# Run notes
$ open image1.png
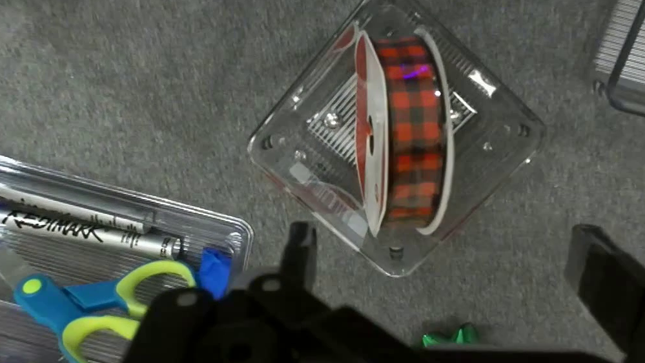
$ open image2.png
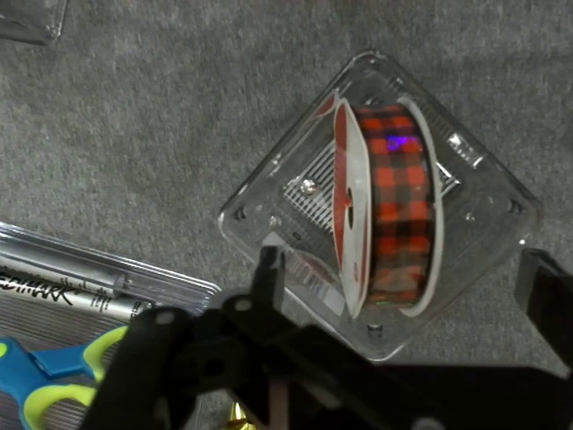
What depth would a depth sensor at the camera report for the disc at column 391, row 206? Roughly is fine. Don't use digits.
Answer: Fifteen centimetres.
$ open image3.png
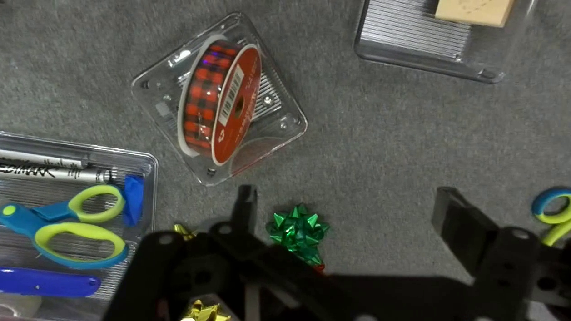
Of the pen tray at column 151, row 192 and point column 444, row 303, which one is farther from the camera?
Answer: The pen tray at column 151, row 192.
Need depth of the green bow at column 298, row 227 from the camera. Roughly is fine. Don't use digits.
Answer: Thirty-five centimetres.
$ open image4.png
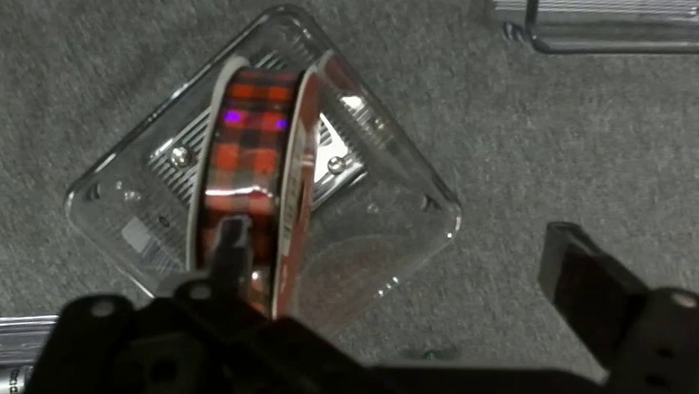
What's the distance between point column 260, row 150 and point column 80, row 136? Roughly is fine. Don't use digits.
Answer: Twelve centimetres.
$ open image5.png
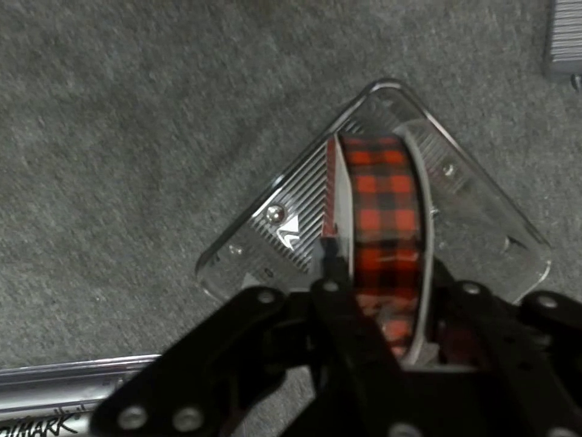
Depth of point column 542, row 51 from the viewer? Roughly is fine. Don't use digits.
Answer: Twenty-two centimetres.
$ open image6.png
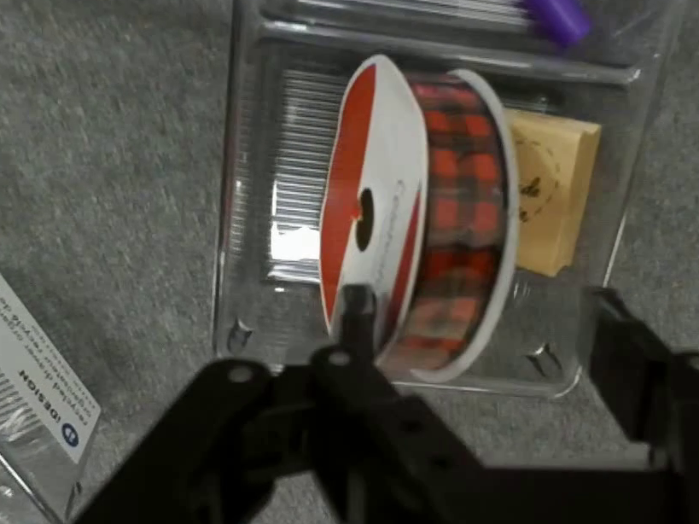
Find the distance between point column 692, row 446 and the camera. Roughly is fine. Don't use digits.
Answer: Nine centimetres.
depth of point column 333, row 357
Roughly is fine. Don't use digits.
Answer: Twelve centimetres.
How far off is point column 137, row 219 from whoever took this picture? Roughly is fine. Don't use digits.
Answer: Twenty-five centimetres.
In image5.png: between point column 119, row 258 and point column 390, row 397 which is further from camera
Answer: Point column 119, row 258.
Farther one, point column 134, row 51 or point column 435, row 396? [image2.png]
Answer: Point column 134, row 51.
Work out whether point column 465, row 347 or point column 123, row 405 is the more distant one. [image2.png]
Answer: Point column 465, row 347.
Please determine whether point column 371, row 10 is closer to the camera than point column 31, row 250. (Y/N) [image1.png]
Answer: Y.
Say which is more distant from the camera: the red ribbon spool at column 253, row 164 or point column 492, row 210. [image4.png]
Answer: Point column 492, row 210.
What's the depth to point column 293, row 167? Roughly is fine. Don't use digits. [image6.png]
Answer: Twenty-four centimetres.
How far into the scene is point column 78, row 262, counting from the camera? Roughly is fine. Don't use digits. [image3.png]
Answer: Twenty-eight centimetres.
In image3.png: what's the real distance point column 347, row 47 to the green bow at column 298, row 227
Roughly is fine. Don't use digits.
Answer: Nineteen centimetres.
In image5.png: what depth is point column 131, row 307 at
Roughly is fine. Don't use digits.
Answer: Twenty-five centimetres.
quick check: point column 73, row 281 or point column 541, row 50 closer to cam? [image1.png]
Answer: Point column 541, row 50.
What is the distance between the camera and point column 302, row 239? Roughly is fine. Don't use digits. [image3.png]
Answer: Thirty-five centimetres.
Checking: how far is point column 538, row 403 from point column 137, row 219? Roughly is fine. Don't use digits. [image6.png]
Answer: Nineteen centimetres.
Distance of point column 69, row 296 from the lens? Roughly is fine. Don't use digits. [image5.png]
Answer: Twenty-four centimetres.
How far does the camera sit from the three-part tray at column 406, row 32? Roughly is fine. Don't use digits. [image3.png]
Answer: Thirty-one centimetres.
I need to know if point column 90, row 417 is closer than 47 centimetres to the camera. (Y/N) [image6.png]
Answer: Y.
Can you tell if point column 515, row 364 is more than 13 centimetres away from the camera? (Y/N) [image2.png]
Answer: Y.
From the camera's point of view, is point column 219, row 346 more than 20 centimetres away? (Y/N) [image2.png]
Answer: N.
